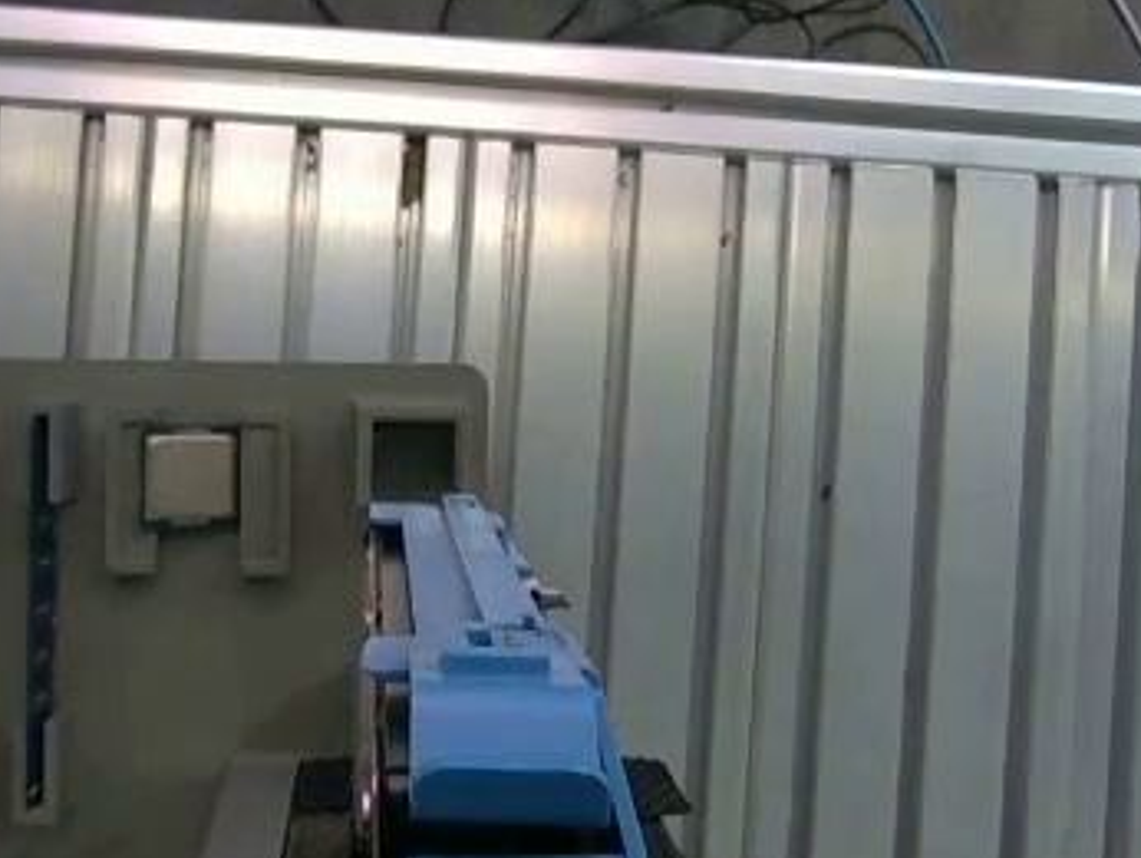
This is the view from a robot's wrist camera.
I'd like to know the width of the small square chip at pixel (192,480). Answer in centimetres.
I'd estimate 3.2 centimetres.
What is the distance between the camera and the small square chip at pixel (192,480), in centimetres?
Around 46.5 centimetres.
